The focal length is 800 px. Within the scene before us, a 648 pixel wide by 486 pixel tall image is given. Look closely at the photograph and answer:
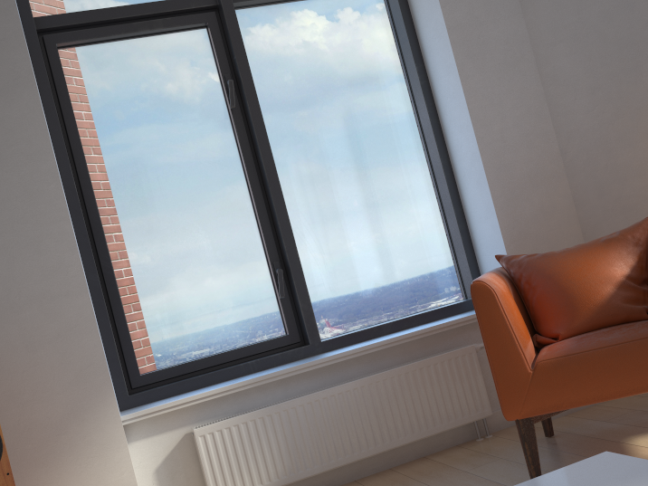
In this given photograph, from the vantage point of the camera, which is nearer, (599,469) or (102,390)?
(599,469)

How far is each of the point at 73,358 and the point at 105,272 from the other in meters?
0.59

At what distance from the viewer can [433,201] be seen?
4394 millimetres

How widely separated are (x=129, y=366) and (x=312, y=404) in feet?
2.95

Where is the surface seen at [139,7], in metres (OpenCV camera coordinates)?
(-0.91, -1.16, 4.05)

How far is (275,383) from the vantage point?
373 cm

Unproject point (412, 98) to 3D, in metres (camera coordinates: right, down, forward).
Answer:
(0.49, -0.80, 4.44)

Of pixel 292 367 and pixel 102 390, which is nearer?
pixel 102 390

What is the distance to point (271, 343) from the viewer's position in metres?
4.02

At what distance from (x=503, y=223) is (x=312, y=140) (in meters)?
1.09

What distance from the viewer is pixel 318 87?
170 inches

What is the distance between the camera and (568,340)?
3.03 meters

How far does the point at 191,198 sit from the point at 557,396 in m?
2.08

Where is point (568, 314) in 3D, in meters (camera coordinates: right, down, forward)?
(0.96, 0.28, 3.11)

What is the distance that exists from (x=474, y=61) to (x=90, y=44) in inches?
75.2

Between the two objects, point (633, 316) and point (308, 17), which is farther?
point (308, 17)

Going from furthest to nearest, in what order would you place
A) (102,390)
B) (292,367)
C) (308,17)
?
(308,17) > (292,367) > (102,390)

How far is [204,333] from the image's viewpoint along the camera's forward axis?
399 centimetres

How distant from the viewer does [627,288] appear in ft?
10.2

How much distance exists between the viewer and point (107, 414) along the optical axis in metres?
3.39

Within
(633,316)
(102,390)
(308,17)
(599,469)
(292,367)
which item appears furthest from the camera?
(308,17)

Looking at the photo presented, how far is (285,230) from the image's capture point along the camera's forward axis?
4030 mm

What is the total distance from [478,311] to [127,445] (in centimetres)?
158
